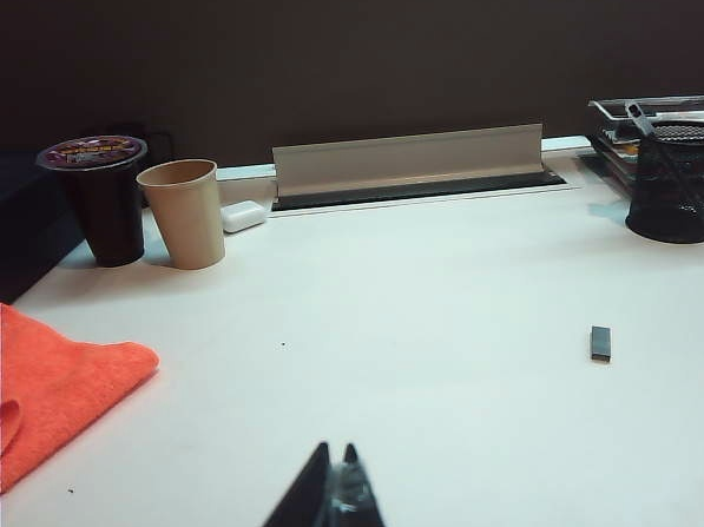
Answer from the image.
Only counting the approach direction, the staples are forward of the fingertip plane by 23.9 centimetres.
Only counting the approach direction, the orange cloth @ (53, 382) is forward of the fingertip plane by 21.8 centimetres.
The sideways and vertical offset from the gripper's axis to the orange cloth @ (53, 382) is 22.7 centimetres to the left and 18.6 centimetres down.
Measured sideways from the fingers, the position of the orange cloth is 22.7 centimetres to the left.
